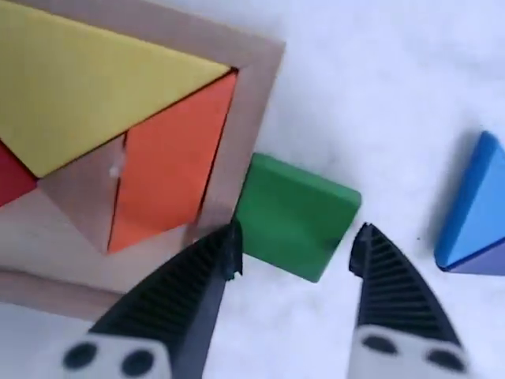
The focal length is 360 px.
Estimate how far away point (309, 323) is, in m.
0.15
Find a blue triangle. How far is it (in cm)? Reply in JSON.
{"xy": [473, 213], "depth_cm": 12.1}
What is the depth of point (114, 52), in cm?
10.2
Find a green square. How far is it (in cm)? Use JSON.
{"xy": [297, 213], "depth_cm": 12.5}
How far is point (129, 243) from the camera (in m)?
0.14
